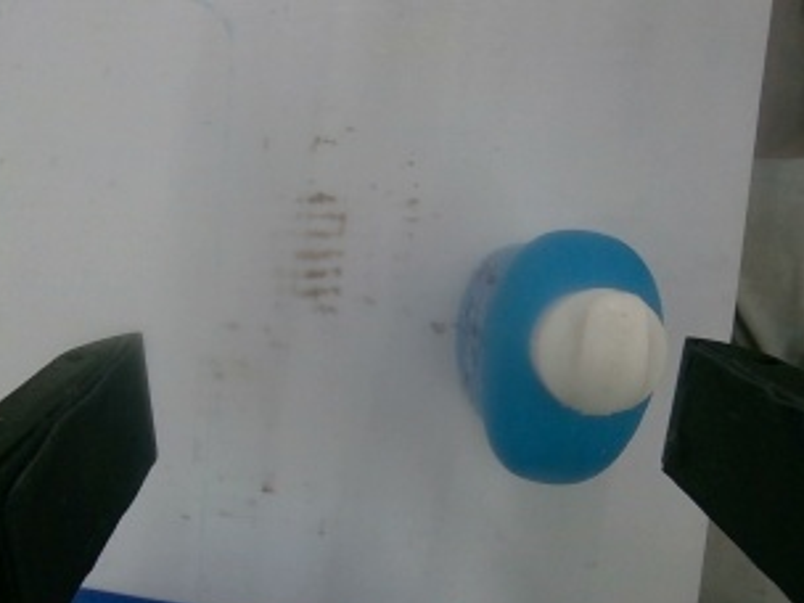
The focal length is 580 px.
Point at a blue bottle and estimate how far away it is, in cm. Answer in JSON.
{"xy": [562, 358], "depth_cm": 14.7}
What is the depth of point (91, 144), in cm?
36.2
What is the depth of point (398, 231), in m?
0.340
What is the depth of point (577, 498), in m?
0.333
